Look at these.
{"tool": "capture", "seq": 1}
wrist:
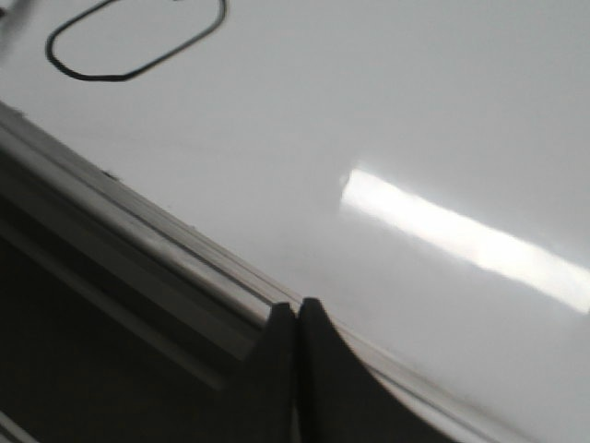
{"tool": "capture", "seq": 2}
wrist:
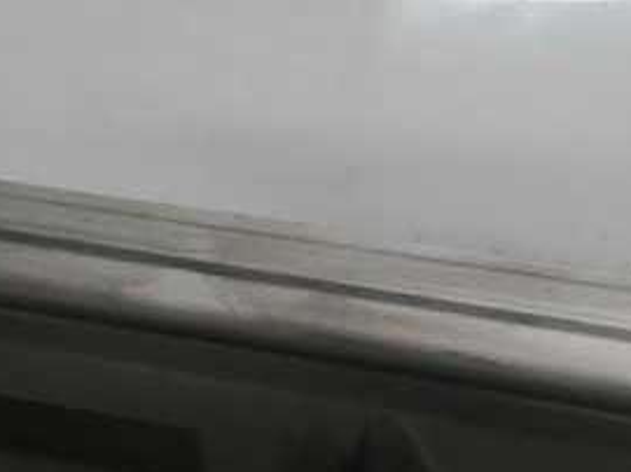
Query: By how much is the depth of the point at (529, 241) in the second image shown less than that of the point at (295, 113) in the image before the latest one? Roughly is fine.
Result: 50 millimeters
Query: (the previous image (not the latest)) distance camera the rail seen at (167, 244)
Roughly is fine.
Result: approximately 210 millimeters
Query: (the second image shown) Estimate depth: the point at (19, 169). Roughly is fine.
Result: approximately 208 millimeters
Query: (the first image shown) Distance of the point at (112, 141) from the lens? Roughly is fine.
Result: approximately 235 millimeters
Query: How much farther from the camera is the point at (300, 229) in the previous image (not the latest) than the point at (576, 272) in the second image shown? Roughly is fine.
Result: 29 millimeters
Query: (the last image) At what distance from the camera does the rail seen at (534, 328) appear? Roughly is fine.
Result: approximately 183 millimeters
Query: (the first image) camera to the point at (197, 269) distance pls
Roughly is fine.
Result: approximately 204 millimeters
